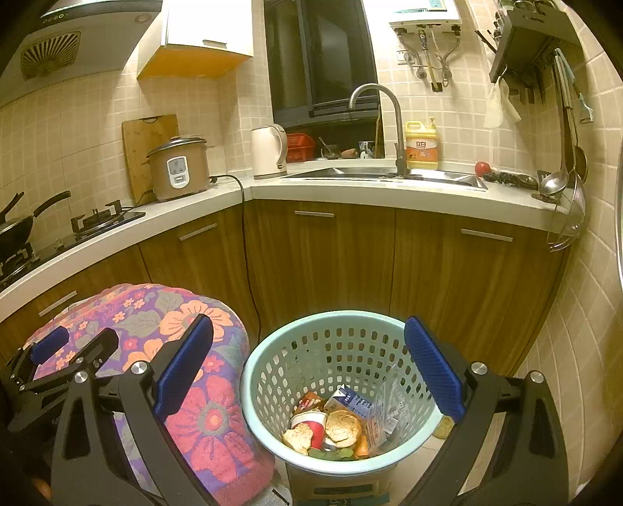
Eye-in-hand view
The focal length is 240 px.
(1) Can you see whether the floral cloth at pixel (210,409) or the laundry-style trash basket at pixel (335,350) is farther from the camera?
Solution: the laundry-style trash basket
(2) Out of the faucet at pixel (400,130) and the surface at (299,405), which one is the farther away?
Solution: the faucet at pixel (400,130)
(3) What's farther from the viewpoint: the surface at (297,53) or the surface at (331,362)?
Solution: the surface at (297,53)
